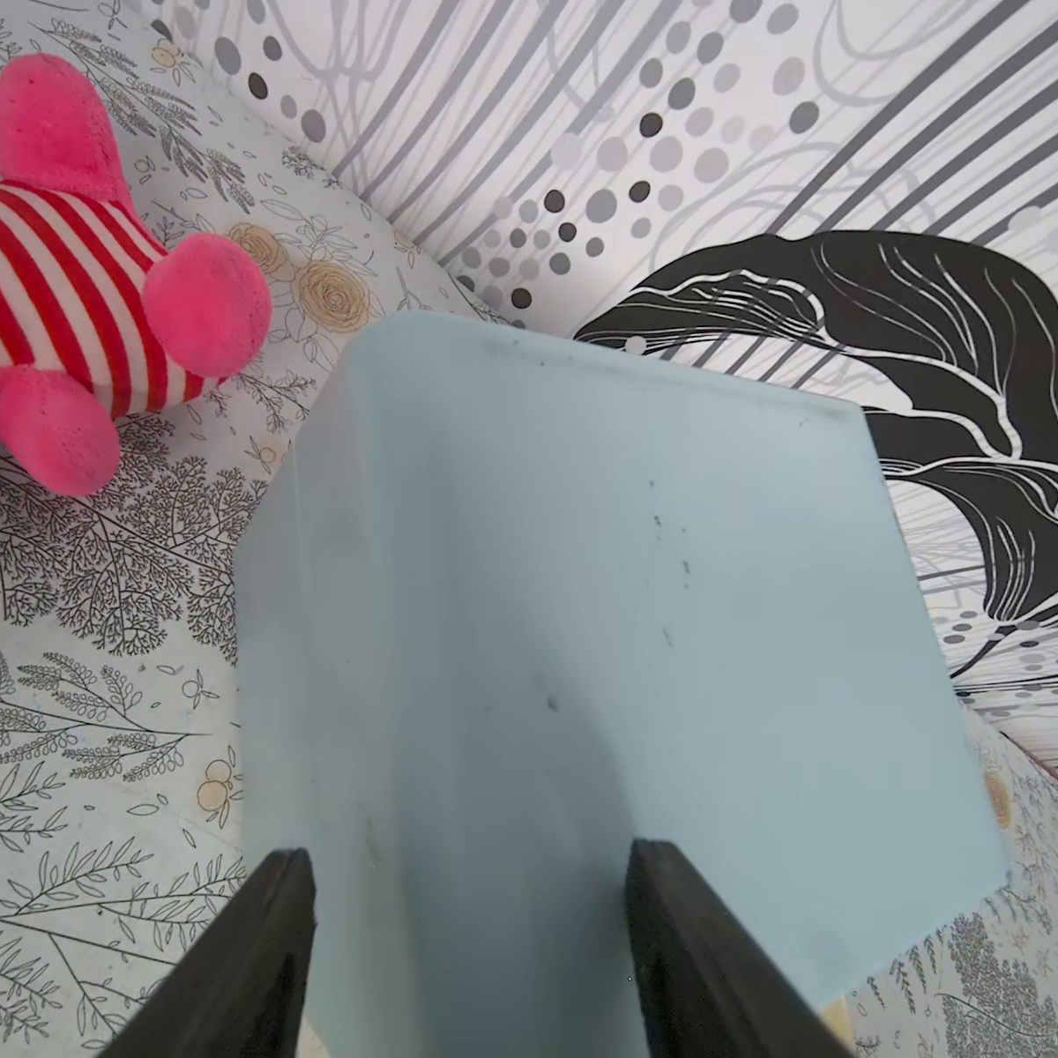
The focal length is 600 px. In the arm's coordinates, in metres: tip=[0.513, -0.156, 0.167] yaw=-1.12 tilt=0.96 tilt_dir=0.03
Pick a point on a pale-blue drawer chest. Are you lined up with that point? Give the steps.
Pale-blue drawer chest: at (565, 596)
Spot straight below the gripper: (461, 869)
Gap right in the picture ≈ 0.016 m
Gap up in the picture ≈ 0.041 m
Picture right, in the arm's axes = (cos(yaw), sin(yaw)) = (cos(-1.12), sin(-1.12)) = (0.436, -0.900)
Picture up, in the arm's axes = (-sin(yaw), cos(yaw)) = (0.900, 0.436)
Move = gap right × picture right + gap up × picture up = 0.016 × (0.436, -0.900) + 0.041 × (0.900, 0.436) = (0.044, 0.003) m
Goal = tip + move = (0.513, -0.156) + (0.044, 0.003) = (0.557, -0.153) m
Distance to move = √(0.044² + 0.003²) = 0.044 m
Lined up (within 0.02 m)? 0.044 ≥ 0.02, so no
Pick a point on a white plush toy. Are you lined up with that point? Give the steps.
White plush toy: at (43, 293)
Spot straight below the gripper: (461, 869)
Gap right in the picture ≈ -0.090 m
Gap up in the picture ≈ 0.138 m
Picture right, in the arm's axes = (cos(yaw), sin(yaw)) = (cos(-1.12), sin(-1.12)) = (0.436, -0.900)
Picture up, in the arm's axes = (-sin(yaw), cos(yaw)) = (0.900, 0.436)
Move = gap right × picture right + gap up × picture up = -0.090 × (0.436, -0.900) + 0.138 × (0.900, 0.436) = (0.085, 0.141) m
Goal = tip + move = (0.513, -0.156) + (0.085, 0.141) = (0.598, -0.015) m
Distance to move = √(0.085² + 0.141²) = 0.165 m
Lined up (within 0.02 m)? 0.165 ≥ 0.02, so no
